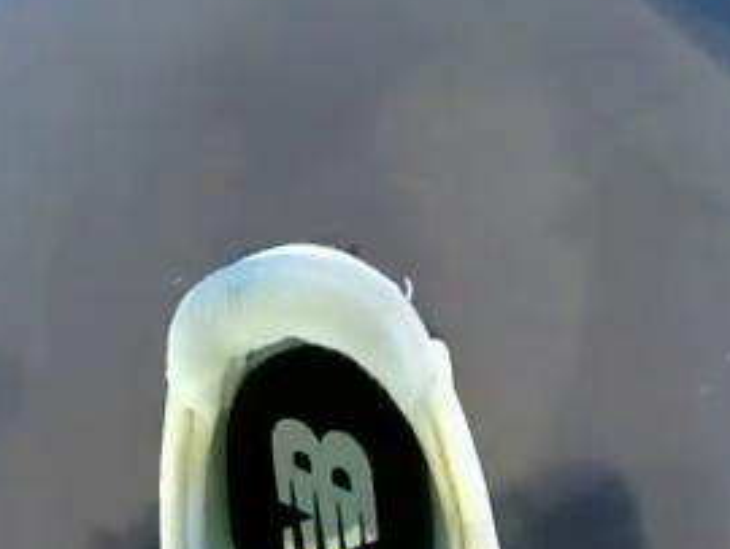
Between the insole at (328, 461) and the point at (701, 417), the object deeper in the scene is the point at (701, 417).
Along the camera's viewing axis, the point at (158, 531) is 18.4 cm out.
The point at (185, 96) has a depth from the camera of 23.4 cm.
